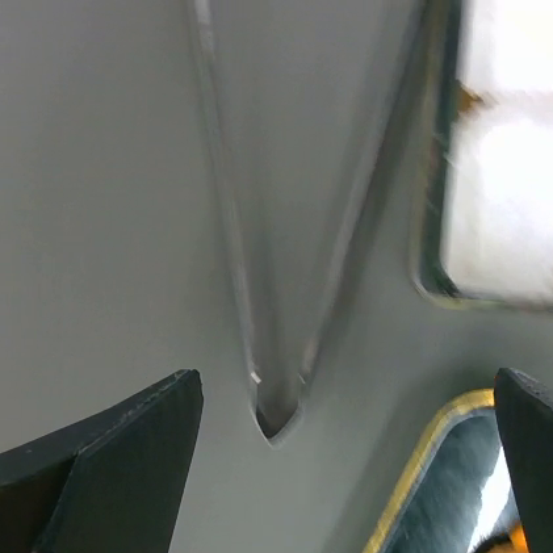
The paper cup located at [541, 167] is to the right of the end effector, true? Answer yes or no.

Yes.

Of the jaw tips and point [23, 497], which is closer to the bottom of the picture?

Point [23, 497].

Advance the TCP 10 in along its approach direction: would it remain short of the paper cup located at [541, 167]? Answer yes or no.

No.

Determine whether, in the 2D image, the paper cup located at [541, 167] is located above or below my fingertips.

Above.

